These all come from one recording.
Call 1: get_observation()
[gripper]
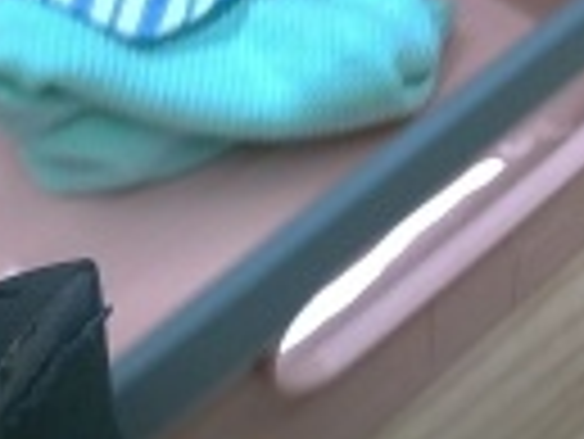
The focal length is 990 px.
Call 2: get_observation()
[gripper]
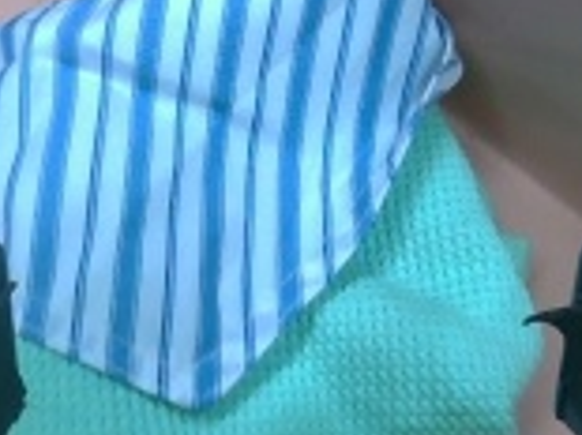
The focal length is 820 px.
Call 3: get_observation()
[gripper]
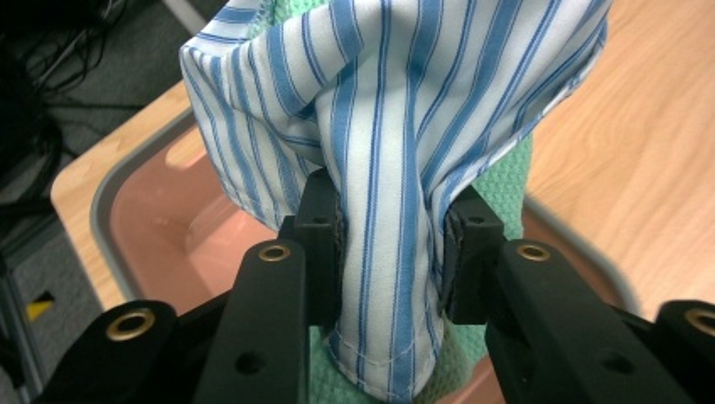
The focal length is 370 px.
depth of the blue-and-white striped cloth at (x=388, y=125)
Roughly 8.4 cm.
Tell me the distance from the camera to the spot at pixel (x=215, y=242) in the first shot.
I'd estimate 24.4 cm.
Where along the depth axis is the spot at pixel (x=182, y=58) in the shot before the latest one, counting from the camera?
The spot at pixel (x=182, y=58) in the shot before the latest one sits about 16.6 cm away.
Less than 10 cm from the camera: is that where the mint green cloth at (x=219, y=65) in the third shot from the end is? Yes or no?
No.
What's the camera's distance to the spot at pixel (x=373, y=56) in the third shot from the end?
It's about 22.7 cm away.
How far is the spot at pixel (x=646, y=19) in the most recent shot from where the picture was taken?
It's about 31.7 cm away.
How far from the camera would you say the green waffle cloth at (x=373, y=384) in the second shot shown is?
I'd say 15.0 cm.
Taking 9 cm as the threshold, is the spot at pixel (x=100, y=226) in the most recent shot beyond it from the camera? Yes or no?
Yes.
